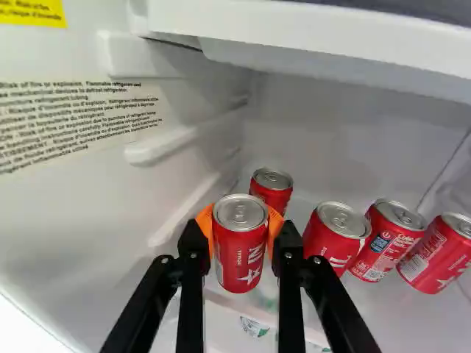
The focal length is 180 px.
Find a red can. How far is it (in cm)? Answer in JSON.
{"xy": [241, 254], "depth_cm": 16.3}
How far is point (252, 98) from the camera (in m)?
0.329
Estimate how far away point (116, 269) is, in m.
0.127
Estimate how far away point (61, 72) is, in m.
0.069
